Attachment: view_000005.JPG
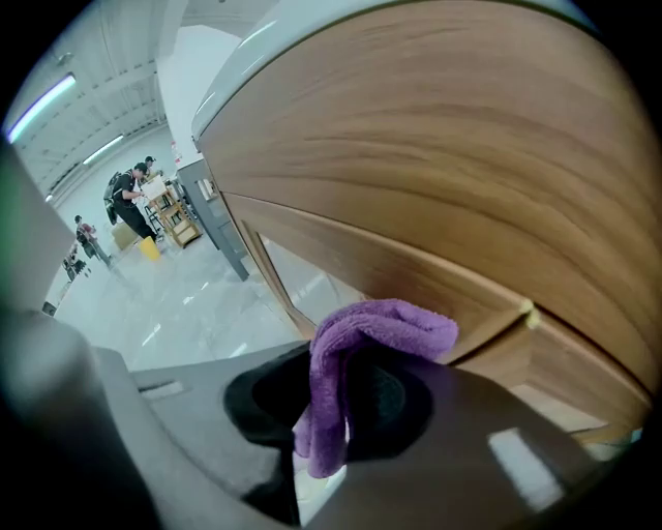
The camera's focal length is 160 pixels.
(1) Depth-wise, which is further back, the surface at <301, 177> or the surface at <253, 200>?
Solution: the surface at <253, 200>
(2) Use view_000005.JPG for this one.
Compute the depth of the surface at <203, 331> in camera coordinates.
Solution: 74.2 centimeters
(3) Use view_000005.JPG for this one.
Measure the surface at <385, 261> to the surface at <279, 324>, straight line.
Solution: 81.6 centimeters
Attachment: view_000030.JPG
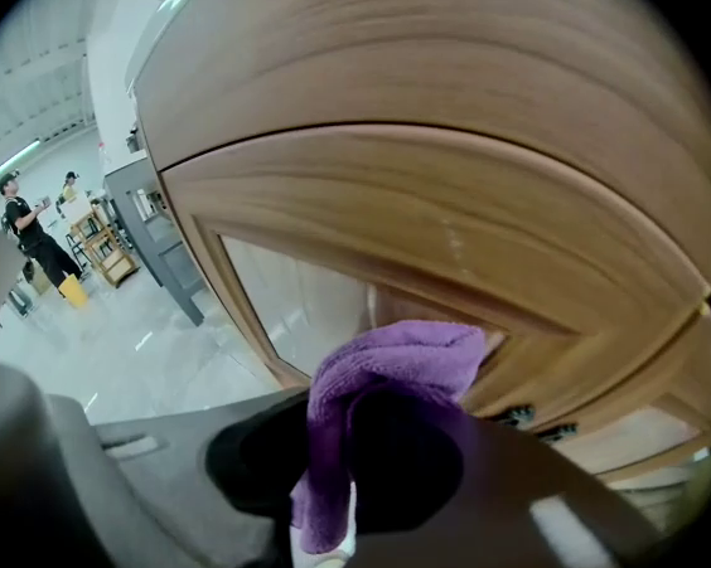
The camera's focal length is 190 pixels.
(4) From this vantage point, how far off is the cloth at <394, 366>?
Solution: 7.5 centimeters
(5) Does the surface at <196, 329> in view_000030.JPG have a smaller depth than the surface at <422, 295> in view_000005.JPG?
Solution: no
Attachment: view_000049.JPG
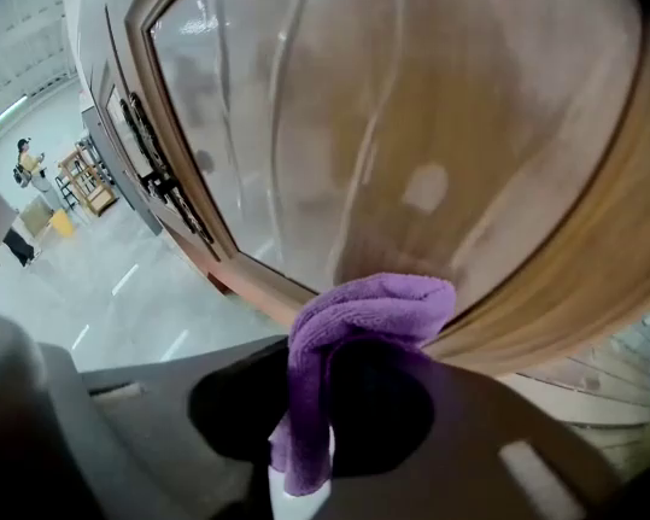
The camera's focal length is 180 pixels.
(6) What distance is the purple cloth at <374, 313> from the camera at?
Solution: 7.9 centimeters
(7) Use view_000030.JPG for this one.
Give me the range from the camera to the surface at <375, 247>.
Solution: 7.8 centimeters
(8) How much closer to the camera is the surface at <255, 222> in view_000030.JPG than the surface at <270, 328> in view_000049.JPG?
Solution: 48.8 centimeters
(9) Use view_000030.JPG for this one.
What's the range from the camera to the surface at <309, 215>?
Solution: 8.4 centimeters
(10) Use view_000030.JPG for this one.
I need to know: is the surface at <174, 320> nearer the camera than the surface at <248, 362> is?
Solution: no
